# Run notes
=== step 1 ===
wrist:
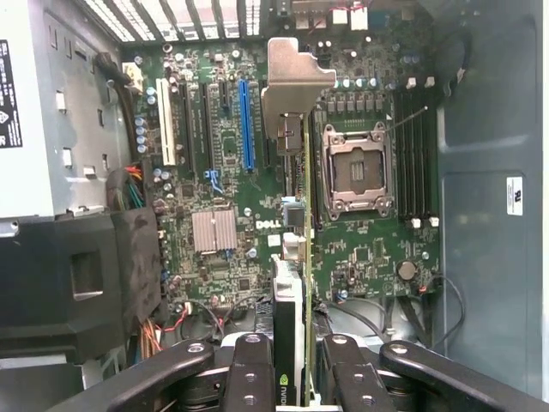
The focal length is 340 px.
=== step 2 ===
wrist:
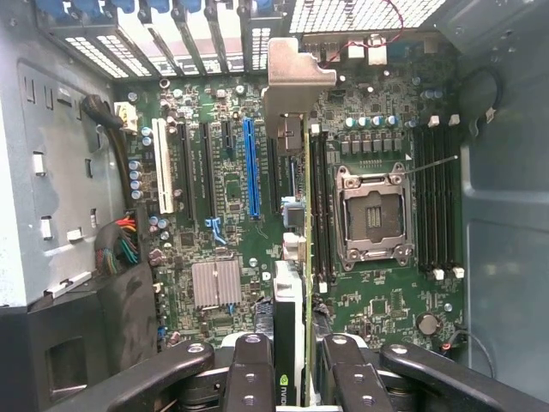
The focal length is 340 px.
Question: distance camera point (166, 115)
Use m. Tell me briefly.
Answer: Maybe 0.315 m.

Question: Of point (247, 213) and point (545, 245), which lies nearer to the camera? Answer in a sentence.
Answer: I'd say point (545, 245).

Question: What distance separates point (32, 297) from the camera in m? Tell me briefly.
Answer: Approximately 0.182 m.

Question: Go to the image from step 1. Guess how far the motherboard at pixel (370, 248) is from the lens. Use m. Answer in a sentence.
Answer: The motherboard at pixel (370, 248) sits about 0.375 m away.

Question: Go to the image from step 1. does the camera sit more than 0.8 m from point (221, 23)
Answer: no

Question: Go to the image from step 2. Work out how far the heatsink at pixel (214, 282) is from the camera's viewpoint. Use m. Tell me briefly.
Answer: Somewhere near 0.325 m.

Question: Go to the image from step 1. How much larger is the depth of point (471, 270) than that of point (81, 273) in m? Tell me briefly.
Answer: Around 0.100 m deeper.

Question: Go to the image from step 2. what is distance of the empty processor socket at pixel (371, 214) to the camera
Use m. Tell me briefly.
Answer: Estimated at 0.331 m.

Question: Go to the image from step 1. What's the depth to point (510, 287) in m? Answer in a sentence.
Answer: It's roughly 0.272 m from the lens.

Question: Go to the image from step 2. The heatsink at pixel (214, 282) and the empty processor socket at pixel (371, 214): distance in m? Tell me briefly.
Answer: 0.165 m or so.

